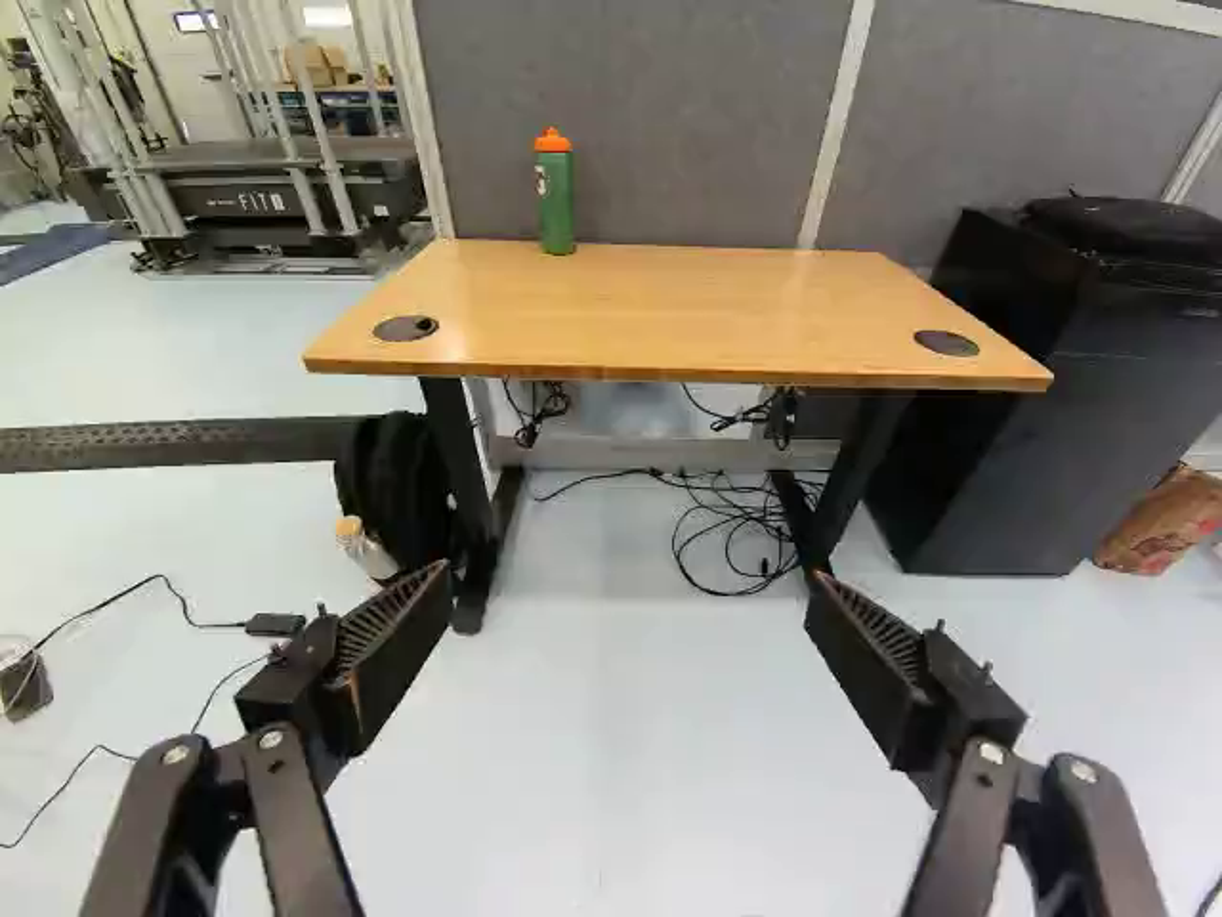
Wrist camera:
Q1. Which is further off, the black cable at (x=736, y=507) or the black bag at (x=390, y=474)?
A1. The black cable is further.

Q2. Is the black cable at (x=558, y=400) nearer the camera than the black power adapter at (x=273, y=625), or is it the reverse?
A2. The closer one is the black power adapter.

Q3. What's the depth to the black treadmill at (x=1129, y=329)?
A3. 77.9 cm or so.

